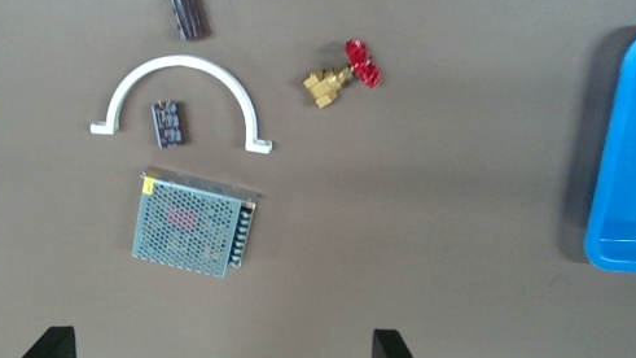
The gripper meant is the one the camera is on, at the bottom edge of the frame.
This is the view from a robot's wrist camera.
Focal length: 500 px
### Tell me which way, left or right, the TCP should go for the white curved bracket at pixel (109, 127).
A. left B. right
A.

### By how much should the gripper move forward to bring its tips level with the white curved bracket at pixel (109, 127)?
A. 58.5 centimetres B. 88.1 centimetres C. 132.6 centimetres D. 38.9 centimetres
D.

